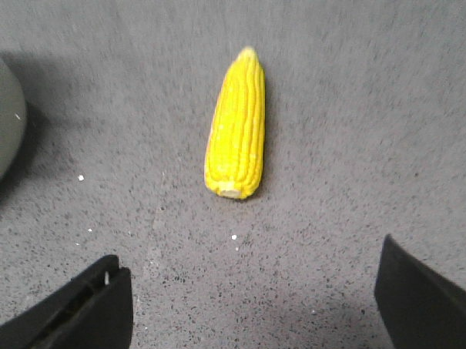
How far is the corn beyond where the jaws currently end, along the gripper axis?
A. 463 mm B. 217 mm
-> B
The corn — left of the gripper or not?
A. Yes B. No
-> A
